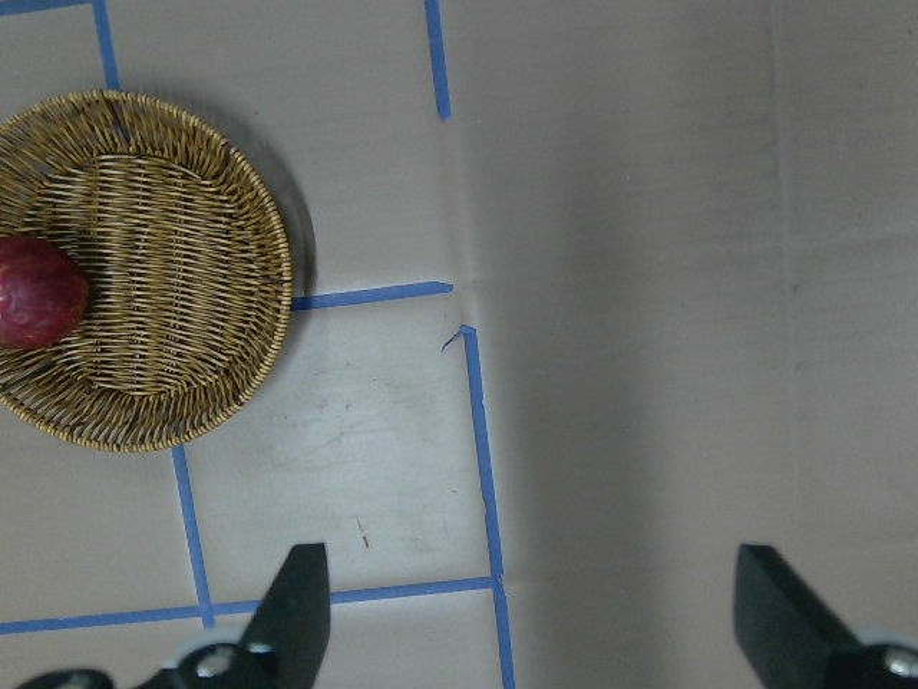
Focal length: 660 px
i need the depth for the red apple Close to 17.2 inches.
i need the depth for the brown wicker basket About 19.2 inches.
